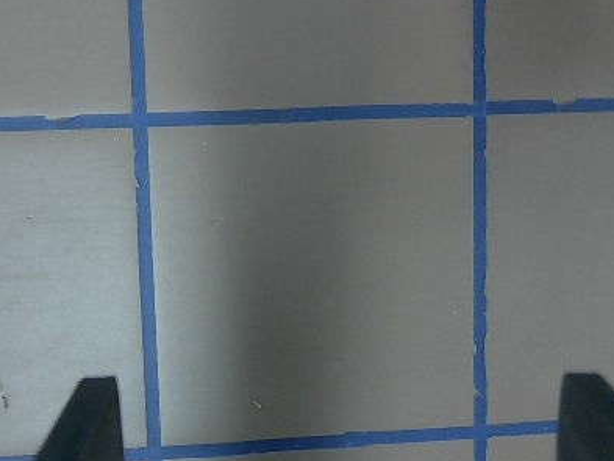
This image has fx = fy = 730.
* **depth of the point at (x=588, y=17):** 0.519 m
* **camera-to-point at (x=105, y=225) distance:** 0.502 m
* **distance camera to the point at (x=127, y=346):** 0.515 m
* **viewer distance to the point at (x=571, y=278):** 0.543 m
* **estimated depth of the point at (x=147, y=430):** 0.524 m
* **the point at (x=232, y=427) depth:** 0.530 m
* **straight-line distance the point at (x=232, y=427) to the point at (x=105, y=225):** 0.171 m
